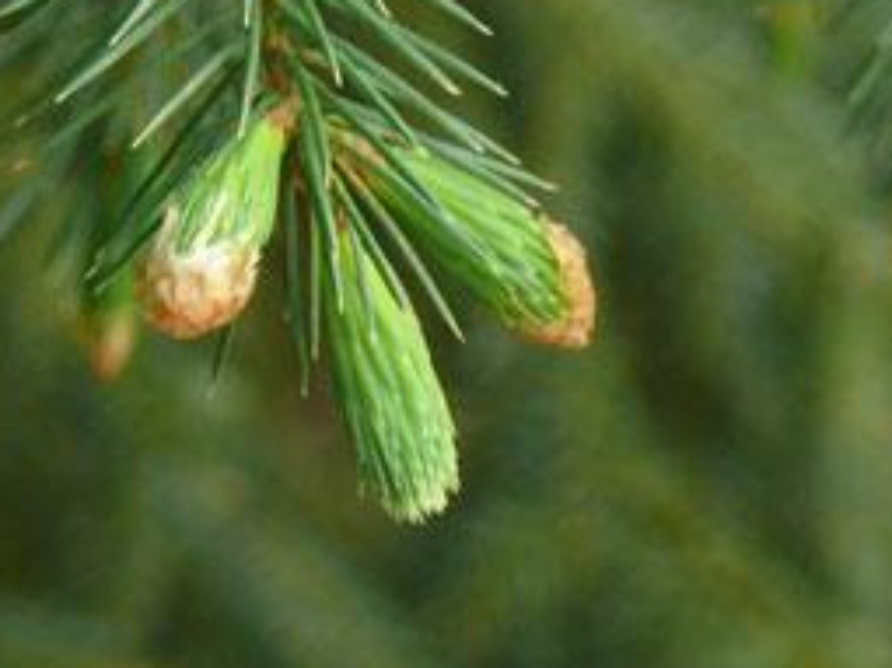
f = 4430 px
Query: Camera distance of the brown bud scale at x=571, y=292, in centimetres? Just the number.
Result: 39.0
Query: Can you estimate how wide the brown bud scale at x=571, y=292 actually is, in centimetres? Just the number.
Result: 0.7
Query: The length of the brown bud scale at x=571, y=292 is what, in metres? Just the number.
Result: 0.010
